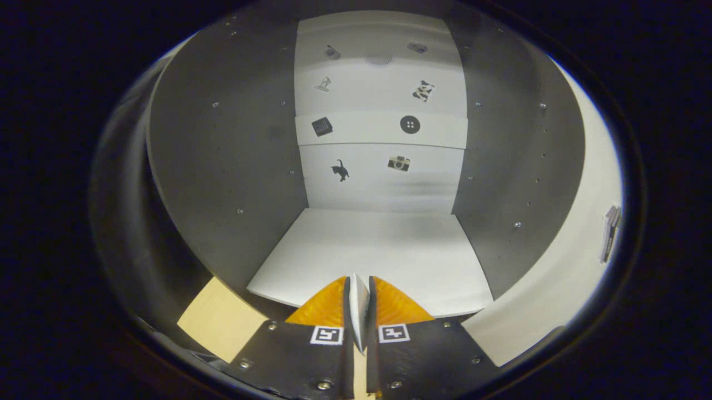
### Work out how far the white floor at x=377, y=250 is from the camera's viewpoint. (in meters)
It's about 0.289 m away.

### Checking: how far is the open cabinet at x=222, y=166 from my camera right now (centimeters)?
17.5 cm from the camera.

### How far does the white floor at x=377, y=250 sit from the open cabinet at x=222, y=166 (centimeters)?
Estimated: 26.9 cm.

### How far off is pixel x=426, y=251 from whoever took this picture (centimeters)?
Looks like 28.1 cm.

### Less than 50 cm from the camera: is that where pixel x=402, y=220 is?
Yes.

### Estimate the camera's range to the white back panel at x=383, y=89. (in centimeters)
It's about 28.9 cm away.

